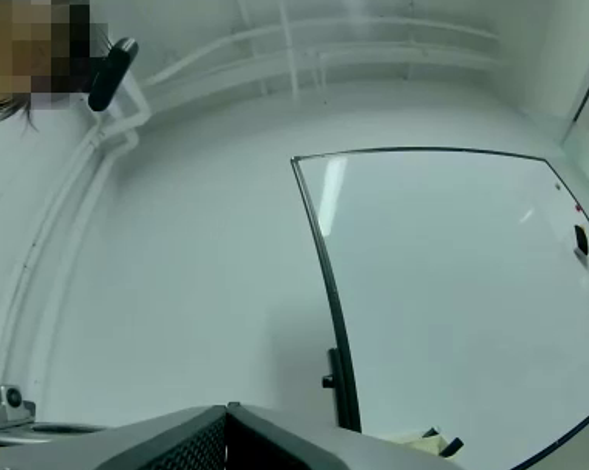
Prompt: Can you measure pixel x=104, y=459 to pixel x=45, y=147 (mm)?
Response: around 1482 mm

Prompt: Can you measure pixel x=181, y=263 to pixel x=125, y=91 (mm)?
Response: around 1263 mm

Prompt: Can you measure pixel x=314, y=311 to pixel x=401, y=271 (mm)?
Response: around 448 mm

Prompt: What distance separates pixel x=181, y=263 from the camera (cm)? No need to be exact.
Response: around 101 cm

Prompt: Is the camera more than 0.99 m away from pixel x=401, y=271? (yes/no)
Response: no

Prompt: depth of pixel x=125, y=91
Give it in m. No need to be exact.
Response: around 1.23 m

